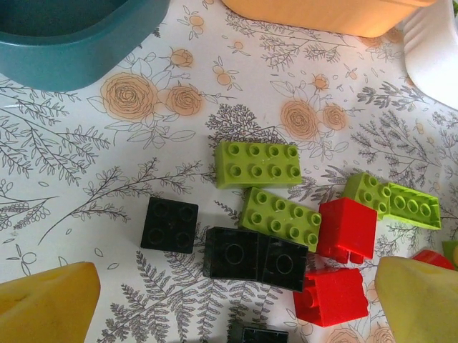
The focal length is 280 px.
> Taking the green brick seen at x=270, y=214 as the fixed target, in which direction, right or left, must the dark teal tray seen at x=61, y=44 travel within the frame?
right
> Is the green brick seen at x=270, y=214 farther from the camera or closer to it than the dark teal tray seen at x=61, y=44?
farther
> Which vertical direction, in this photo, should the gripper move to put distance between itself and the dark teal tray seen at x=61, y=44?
down
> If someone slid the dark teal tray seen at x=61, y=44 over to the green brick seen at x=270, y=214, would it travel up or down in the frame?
down
